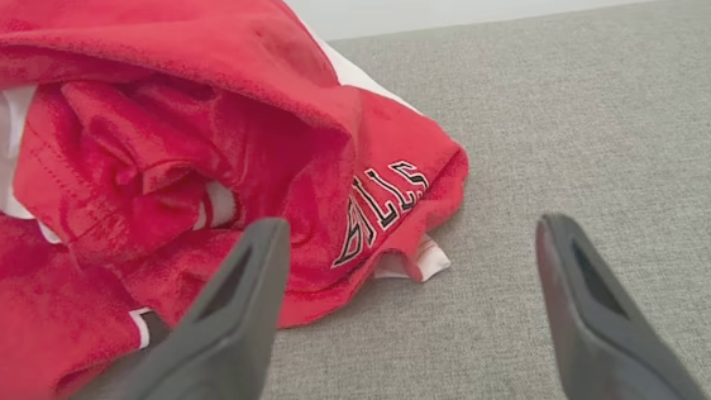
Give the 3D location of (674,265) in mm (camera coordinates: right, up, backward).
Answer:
(121, -25, -222)

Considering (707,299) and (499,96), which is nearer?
(707,299)

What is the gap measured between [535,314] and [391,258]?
0.057m

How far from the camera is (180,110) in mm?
214

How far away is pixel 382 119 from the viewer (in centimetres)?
25.8

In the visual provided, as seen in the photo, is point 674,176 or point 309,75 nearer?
point 309,75

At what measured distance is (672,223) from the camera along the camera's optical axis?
0.239 m

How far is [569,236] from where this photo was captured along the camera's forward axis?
99 millimetres

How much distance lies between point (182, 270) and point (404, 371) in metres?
0.085

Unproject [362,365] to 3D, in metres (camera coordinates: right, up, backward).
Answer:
(0.003, -0.057, -0.216)

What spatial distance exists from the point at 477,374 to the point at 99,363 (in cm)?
12.6

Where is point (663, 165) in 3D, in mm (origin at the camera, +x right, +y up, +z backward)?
(140, 16, -268)

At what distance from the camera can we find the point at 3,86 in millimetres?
219

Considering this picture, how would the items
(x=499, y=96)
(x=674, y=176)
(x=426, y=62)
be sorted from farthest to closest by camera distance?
(x=426, y=62), (x=499, y=96), (x=674, y=176)

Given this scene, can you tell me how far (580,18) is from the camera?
0.452 m

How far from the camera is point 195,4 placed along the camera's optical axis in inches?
9.87

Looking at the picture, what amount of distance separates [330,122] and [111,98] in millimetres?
72

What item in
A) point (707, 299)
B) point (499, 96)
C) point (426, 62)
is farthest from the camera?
point (426, 62)

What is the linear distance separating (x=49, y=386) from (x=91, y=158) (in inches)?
2.89

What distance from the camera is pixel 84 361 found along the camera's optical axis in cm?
21.1

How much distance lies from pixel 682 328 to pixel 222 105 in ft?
0.568

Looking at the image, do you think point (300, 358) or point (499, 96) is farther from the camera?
point (499, 96)

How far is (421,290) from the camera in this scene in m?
0.235
